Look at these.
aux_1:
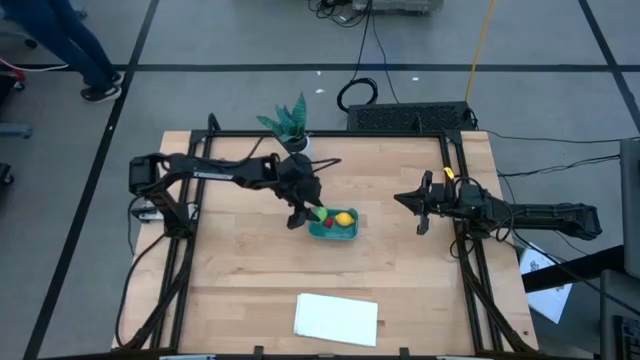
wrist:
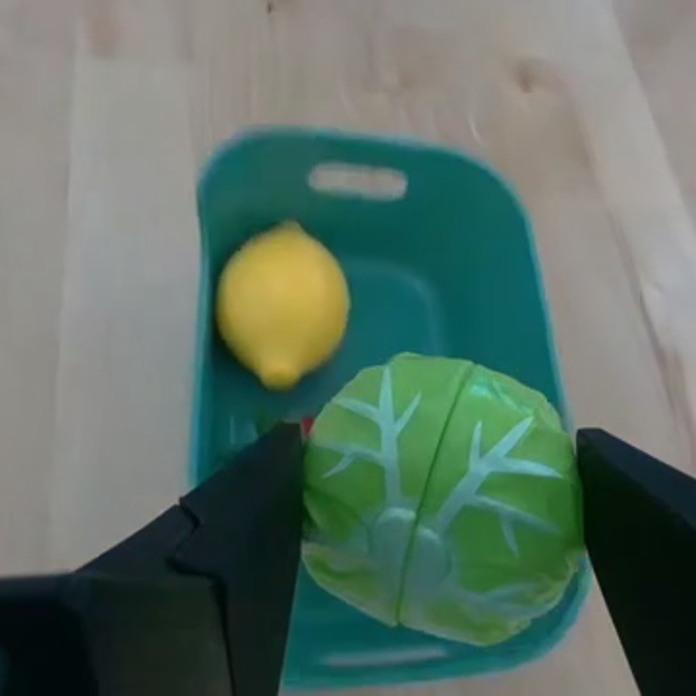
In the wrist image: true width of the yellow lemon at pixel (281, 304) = 4.6 centimetres
